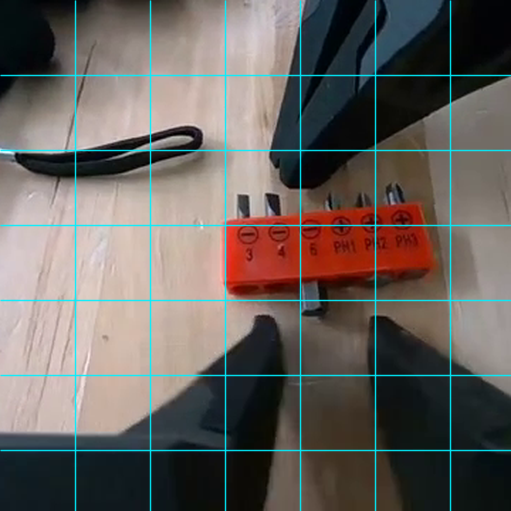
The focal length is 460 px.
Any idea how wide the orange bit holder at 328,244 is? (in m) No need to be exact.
0.02m
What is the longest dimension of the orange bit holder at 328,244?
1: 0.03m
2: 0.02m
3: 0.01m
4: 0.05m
4
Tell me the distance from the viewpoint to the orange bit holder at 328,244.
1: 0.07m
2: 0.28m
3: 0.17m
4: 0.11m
4
